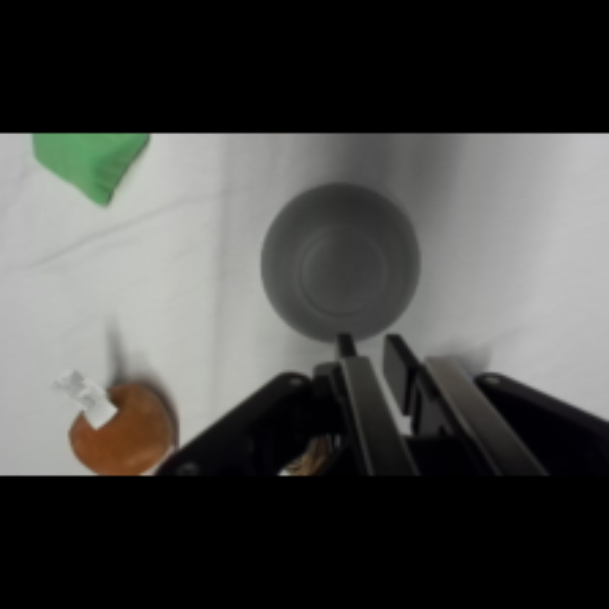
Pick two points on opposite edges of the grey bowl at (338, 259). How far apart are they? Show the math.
Physical size ≈ 15.6 cm
Edges: (262, 263), (420, 263)
Apparent size = 420 − 262 = 158 px
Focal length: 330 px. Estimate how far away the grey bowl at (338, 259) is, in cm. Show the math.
Depth = focal length × physical size ÷ apparent size = 330 × 15.6 ÷ 158 = 32.6 cm
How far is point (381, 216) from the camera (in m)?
0.303
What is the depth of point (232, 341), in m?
0.389
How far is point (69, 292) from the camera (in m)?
0.382
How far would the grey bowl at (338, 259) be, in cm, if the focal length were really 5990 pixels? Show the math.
Depth = focal length × physical size ÷ apparent size = 5990 × 15.6 ÷ 158 = 591.4 cm
